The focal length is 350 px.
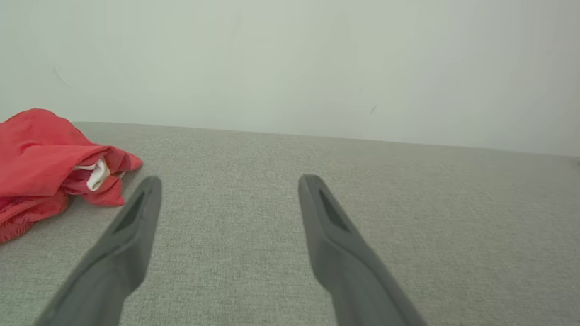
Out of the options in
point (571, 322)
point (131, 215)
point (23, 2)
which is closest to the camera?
point (131, 215)

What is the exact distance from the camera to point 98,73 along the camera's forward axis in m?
0.572

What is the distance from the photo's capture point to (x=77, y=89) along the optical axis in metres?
0.577

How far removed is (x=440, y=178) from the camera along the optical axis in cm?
42.3

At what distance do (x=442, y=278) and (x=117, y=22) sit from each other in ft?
1.921

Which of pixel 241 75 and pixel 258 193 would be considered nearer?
pixel 258 193

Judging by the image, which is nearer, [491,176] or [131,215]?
[131,215]

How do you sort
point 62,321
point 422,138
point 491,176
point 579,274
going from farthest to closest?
point 422,138
point 491,176
point 579,274
point 62,321

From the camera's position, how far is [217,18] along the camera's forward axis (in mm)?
570

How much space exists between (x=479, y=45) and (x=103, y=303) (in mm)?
739

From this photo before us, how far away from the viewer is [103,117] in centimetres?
60.6

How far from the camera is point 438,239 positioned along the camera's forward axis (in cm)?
31.7

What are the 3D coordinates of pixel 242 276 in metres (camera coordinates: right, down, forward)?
(-0.034, 0.082, 0.243)

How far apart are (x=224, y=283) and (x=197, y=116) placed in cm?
45.5

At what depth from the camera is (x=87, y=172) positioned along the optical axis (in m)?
0.255

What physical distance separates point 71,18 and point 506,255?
672 millimetres

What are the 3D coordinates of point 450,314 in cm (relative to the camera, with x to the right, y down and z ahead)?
(10.9, 10.4, 25.2)

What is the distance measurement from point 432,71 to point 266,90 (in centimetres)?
29.8

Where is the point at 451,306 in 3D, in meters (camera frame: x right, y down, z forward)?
(0.112, 0.101, 0.258)

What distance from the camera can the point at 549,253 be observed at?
0.329m

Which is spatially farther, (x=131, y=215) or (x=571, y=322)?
(x=571, y=322)

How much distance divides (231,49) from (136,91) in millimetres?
191

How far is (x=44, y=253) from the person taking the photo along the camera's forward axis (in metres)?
0.228
